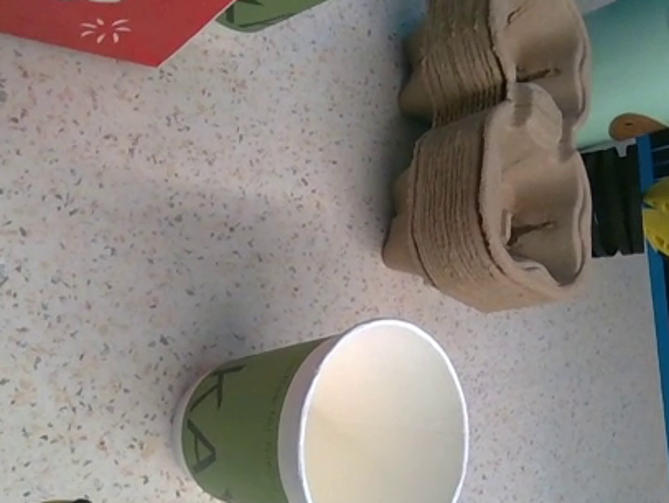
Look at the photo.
<question>What's the spatial distance between the surface at (172, 40) and the cup at (350, 451)? No need to be exact.</question>
<answer>Best guess: 19 centimeters.</answer>
<question>Camera distance of the surface at (172, 40)? No need to be exact.</question>
<answer>29 centimeters from the camera.</answer>
<question>Say which is nearer to the lens: the cup at (350, 451) or the surface at (542, 497).</question>
<answer>Closer: the cup at (350, 451)</answer>
<question>What's the depth of the surface at (205, 78) in this frame? No need to be exact.</question>
<answer>Depth: 33 centimeters.</answer>
<question>Depth reading at the surface at (327, 332)? No need to be exact.</question>
<answer>It's about 36 centimeters away.</answer>
